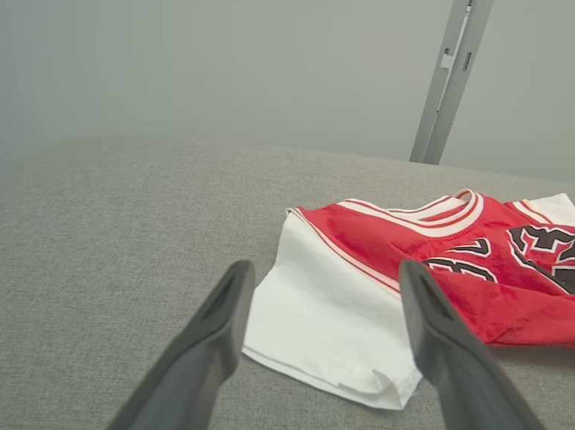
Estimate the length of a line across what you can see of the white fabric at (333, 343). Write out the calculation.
True span ≈ 8.3 cm
Endpoints: (315, 387), (364, 272)
Span in pixels = √((364 − 315)² + (387 − 272)²) = 125 px
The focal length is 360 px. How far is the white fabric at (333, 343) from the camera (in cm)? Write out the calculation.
Distance from the camera = focal length × true span ÷ span in pixels = 360 × 8.3 ÷ 125 = 23.9 cm
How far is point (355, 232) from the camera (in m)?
0.288
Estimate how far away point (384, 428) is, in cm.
20.1
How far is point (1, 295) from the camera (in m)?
0.231
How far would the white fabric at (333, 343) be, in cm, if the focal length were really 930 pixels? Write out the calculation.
Distance from the camera = focal length × true span ÷ span in pixels = 930 × 8.3 ÷ 125 = 61.8 cm
